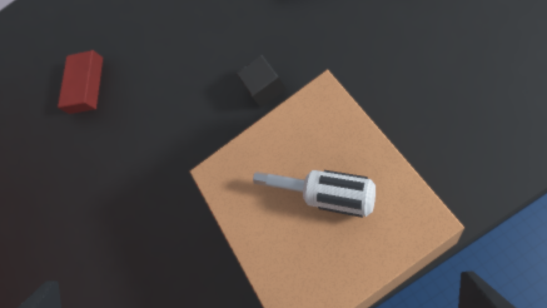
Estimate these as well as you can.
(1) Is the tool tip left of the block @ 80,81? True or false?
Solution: False
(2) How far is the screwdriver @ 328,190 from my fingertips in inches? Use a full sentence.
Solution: Right now, the screwdriver @ 328,190 is 6.4 in from the gripper tips.
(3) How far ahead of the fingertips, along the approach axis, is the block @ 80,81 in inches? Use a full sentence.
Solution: To be level with the block @ 80,81, the gripper must still advance 15.0 in.
